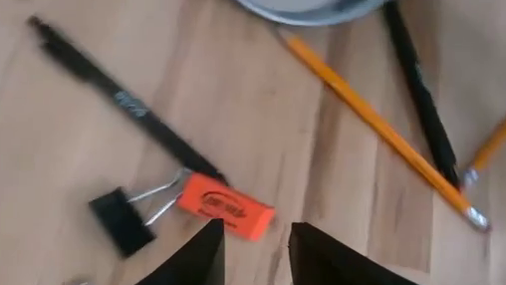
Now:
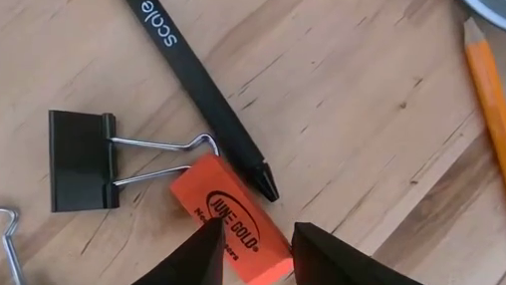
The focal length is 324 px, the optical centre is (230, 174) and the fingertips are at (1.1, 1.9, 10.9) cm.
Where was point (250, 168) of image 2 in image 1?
[215, 175]
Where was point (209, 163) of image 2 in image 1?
[193, 180]
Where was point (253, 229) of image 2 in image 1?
[237, 204]
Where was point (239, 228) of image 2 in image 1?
[229, 207]
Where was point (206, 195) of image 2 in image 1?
[200, 199]
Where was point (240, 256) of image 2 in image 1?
[237, 224]
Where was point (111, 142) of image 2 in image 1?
[129, 203]
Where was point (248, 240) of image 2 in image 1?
[237, 212]
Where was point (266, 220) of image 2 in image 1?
[241, 196]
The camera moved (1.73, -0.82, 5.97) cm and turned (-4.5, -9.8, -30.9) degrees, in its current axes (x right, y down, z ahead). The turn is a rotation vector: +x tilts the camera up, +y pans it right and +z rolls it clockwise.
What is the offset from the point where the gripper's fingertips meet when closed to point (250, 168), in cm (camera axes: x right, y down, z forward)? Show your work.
Match in image 1: (215, 175)
Lens distortion: small
With the camera's turn undone = (215, 175) rotated by (4.5, 9.8, 30.9) degrees = (276, 157)
Shift in x = 276 - 250 = 26 px
Pixels from centre = 276 - 230 = 46 px
Depth = (focal length * move right - pixels from centre * move ahead) / shift = (324 * 1.73 - 46 * 5.97) / 26 = (560.52 - 274.62) / 26 = 285.9 / 26 = 11.0 cm
Right of the camera = (x - centre x) * depth / focal length = (250 - 230) * 11.0 / 324 = 0.7 cm
Down from the camera = (y - centre y) * depth / focal length = (168 - 174) * 11.0 / 324 = -0.2 cm
Offset = (right, down, depth) - fingertips = (0.7, -0.2, 11.0) - (1.1, 1.9, 10.9) = (-0.4, -2.1, 0.1) cm
Between the fingers? no
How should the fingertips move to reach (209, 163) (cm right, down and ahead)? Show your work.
Match in image 1: (193, 180)
Lens distortion: small
With the camera's turn undone = (193, 180) rotated by (4.5, 9.8, 30.9) degrees = (255, 150)
Shift in x = 255 - 209 = 46 px
Pixels from centre = 255 - 230 = 25 px
Depth = (focal length * move right - pixels from centre * move ahead) / shift = (324 * 1.73 - 25 * 5.97) / 46 = (560.52 - 149.25) / 46 = 411.27 / 46 = 8.9 cm
Right of the camera = (x - centre x) * depth / focal length = (209 - 230) * 8.9 / 324 = -0.6 cm
Down from the camera = (y - centre y) * depth / focal length = (163 - 174) * 8.9 / 324 = -0.3 cm
Offset = (right, down, depth) - fingertips = (-0.6, -0.3, 8.9) - (1.1, 1.9, 10.9) = (-1.7, -2.2, -2.0) cm
Between the fingers? no
